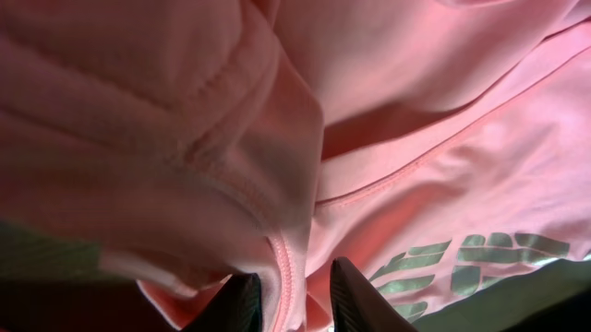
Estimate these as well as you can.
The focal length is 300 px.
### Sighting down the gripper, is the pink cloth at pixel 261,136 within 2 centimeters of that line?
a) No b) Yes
a)

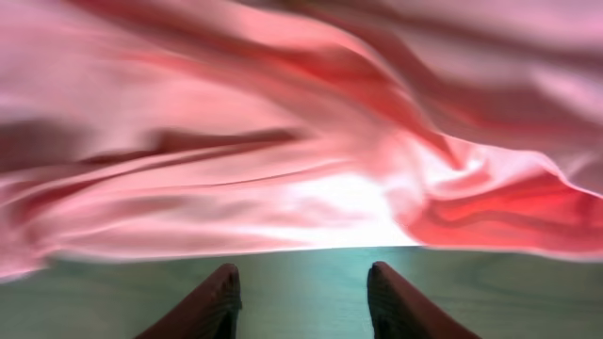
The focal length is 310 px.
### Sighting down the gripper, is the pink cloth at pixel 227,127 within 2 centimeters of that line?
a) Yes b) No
b)

